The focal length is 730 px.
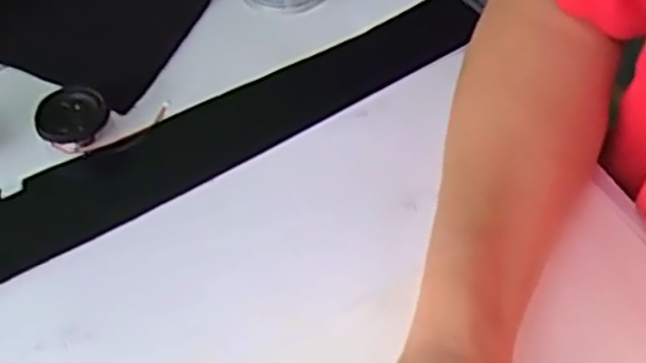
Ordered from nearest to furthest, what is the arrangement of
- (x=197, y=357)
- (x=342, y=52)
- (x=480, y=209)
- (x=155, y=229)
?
(x=480, y=209) < (x=197, y=357) < (x=155, y=229) < (x=342, y=52)

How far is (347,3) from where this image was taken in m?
0.441

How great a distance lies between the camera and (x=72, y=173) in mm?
390

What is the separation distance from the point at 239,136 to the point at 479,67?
0.428 ft

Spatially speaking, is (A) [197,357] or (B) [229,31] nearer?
(A) [197,357]

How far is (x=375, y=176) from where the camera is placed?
0.380 metres

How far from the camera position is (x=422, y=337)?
0.267 m

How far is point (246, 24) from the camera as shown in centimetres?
44.0

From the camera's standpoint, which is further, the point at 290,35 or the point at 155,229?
the point at 290,35

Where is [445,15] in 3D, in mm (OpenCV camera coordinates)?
(74, -101, 440)

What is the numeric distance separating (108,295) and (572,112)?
234mm

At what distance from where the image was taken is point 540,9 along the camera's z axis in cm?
35.6

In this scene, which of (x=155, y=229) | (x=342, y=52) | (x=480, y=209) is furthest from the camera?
(x=342, y=52)

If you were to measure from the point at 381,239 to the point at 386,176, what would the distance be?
0.119 feet

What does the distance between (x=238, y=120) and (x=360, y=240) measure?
0.324 ft

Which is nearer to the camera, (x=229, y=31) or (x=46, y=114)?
(x=46, y=114)

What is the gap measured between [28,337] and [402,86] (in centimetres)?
22.7

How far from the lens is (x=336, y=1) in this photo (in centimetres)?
44.5

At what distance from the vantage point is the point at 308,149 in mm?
392

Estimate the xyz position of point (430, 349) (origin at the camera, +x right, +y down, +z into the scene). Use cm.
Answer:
(3.8, 5.9, 26.0)

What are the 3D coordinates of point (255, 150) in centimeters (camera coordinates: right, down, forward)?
(-3.5, -1.6, 38.6)

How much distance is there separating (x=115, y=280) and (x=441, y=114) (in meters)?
0.188

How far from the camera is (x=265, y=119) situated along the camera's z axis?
40.0 cm
